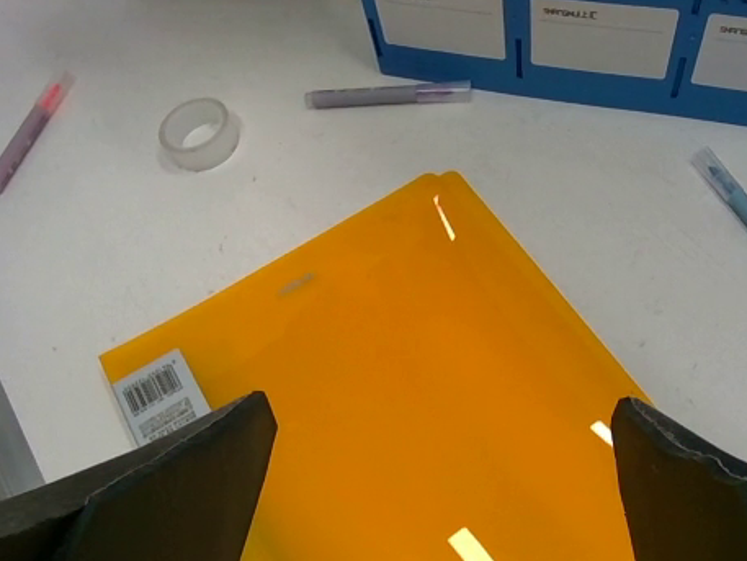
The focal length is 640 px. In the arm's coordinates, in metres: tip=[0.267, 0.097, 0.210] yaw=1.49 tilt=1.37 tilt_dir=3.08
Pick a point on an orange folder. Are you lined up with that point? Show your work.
Orange folder: pixel (386, 430)
Where the gripper would land, going straight down: (482, 552)
Error right in the image ≈ -0.051 m
Error up in the image ≈ 0.064 m
Image right, in the arm's axes = (cos(yaw), sin(yaw)) = (cos(1.49), sin(1.49)) = (0.081, 0.997)
Image up, in the arm's axes = (-sin(yaw), cos(yaw)) = (-0.997, 0.081)
Move = error right × image right + error up × image up = -0.051 × (0.081, 0.997) + 0.064 × (-0.997, 0.081) = (-0.068, -0.046) m
Goal = tip + move = (0.267, 0.097) + (-0.068, -0.046) = (0.199, 0.051) m
Length of the move = √((-0.068)² + (-0.046)²) = 0.082 m
Lined up (within 0.02 m)? 0.082 ≥ 0.02, so no
